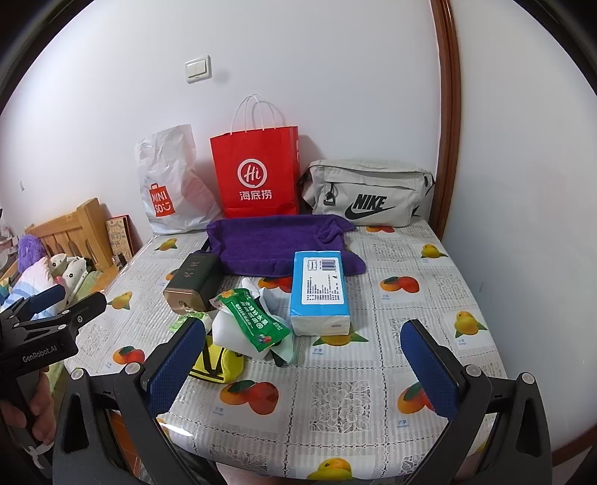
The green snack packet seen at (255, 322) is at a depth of 32 centimeters.
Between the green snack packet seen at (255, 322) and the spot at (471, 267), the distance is 63 centimeters.
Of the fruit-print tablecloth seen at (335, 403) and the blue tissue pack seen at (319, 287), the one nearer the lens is the fruit-print tablecloth.
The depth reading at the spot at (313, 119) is 62 centimeters.
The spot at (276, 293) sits 44 centimeters from the camera.
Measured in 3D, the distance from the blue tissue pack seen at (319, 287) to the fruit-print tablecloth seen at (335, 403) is 18 centimeters.
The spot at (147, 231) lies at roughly 85 centimeters from the camera.
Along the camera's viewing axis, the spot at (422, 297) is 40 centimeters out.
